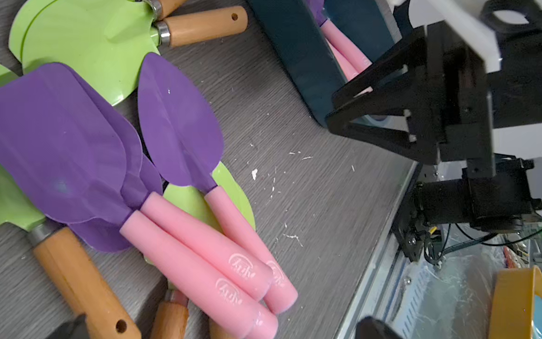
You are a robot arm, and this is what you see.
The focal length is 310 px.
Operator: What's the spatial distance between the spot at x=299, y=241 and the spot at x=105, y=335 in cm?
Robot: 22
Operator: Estimate how far from the lens the spot at x=113, y=164 is. Use cm.
Robot: 19
Operator: Roughly how much farther back than the spot at x=105, y=335 is the spot at x=299, y=241 in cm?
Robot: 18
Operator: Tell me the distance between the camera and the spot at x=538, y=296. Use cm.
Robot: 76
Operator: Judging by depth only, is the spot at x=224, y=334 nearer to the viewer than the spot at x=247, y=331? (yes/no)
Robot: No.
